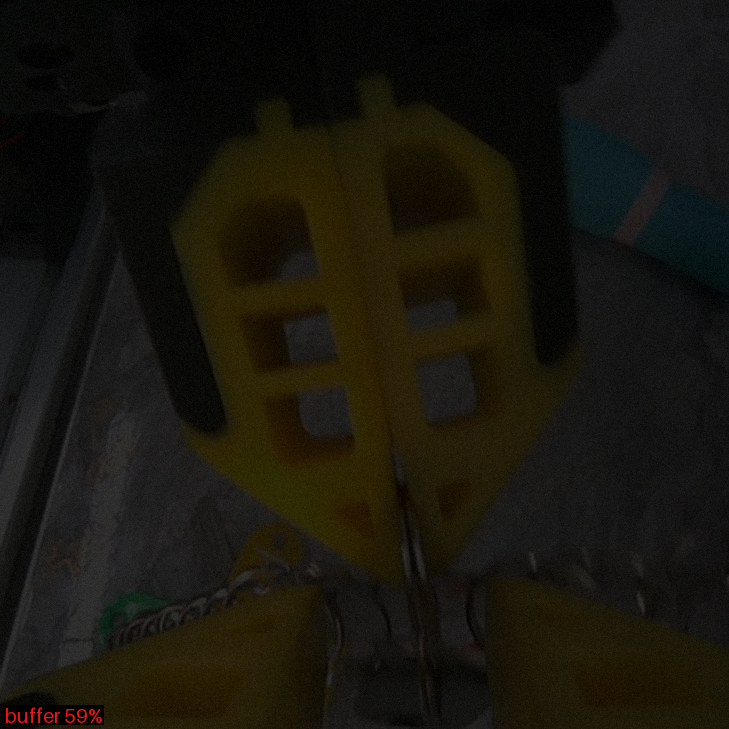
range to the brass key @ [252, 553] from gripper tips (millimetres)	176
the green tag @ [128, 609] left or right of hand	left
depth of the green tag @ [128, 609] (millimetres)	244
